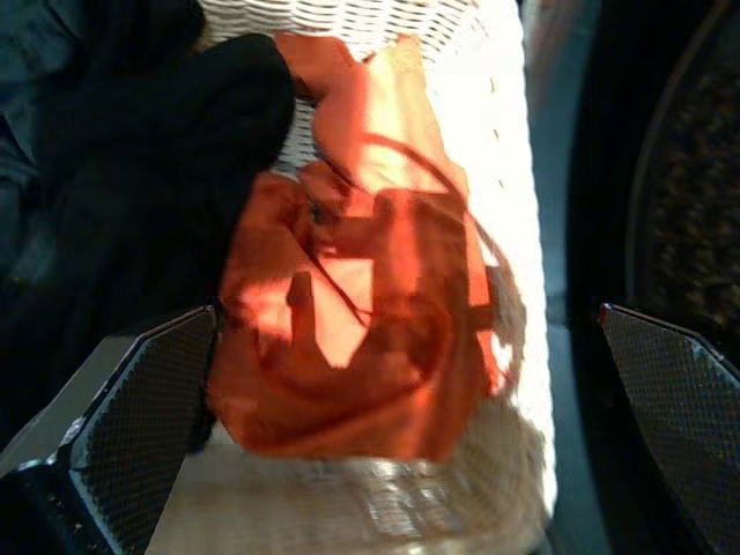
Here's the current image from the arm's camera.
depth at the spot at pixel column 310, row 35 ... 24 centimetres.
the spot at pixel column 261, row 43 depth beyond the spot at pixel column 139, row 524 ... 15 centimetres.
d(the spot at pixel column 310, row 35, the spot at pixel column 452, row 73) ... 8 centimetres.
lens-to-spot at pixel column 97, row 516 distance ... 7 centimetres.
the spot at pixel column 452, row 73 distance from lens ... 24 centimetres.
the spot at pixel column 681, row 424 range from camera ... 8 centimetres.
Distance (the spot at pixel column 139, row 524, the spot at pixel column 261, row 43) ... 22 centimetres.
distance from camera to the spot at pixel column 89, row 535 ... 7 centimetres.
